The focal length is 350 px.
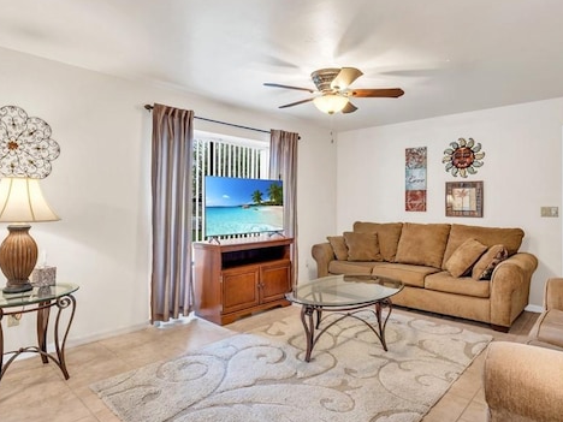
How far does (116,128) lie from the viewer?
3396mm

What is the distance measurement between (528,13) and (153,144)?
10.4ft

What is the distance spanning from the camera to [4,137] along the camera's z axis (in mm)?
2830

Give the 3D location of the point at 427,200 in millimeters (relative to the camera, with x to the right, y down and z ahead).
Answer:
(2021, -150, 4692)

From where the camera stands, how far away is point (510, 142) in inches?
156

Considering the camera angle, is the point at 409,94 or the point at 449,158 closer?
the point at 409,94

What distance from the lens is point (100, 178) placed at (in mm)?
3312

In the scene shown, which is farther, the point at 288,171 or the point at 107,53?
the point at 288,171

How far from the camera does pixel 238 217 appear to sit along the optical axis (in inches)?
157

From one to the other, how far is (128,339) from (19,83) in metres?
2.28

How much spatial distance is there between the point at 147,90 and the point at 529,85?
378 cm

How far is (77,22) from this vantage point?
2373 mm

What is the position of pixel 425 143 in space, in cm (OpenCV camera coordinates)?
(199, -93, 469)

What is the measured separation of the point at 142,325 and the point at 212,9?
291 cm

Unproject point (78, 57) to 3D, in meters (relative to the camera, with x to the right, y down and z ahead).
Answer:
(-1.62, -1.24, 2.95)

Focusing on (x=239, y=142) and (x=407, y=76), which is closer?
(x=407, y=76)

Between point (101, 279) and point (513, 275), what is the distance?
3.79 metres

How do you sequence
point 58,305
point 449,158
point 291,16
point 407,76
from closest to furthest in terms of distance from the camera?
point 291,16 → point 58,305 → point 407,76 → point 449,158

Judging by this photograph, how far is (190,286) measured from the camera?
3785mm

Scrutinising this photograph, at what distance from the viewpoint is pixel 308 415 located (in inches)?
79.2

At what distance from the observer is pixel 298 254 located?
16.8 feet

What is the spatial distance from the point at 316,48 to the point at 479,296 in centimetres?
275

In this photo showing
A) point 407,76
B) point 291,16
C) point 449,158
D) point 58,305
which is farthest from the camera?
point 449,158
